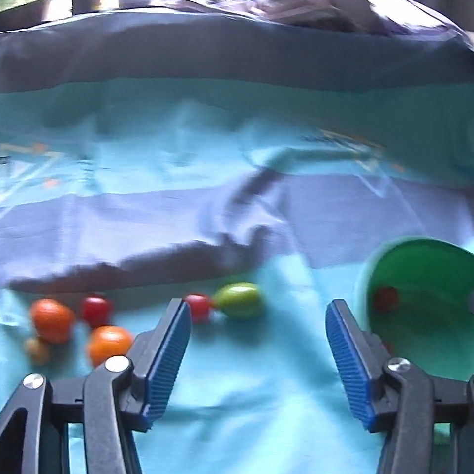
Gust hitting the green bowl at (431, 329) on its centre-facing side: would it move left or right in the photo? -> right
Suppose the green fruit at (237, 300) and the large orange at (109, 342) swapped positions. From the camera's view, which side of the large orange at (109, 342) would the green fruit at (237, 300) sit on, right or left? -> left
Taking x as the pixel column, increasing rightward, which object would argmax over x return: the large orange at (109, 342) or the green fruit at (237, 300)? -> the green fruit
